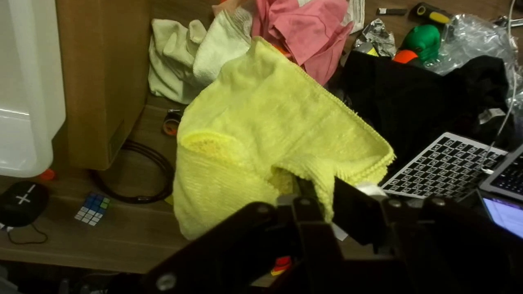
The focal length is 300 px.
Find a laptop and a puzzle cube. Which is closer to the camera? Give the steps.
Laptop: pixel (511, 175), depth ≈ 70.4 cm
Puzzle cube: pixel (92, 208), depth ≈ 79.7 cm
Depths: 70.4 < 79.7
Closer to the camera: laptop
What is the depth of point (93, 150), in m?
0.44
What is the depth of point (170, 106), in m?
0.69
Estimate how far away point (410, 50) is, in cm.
62.2
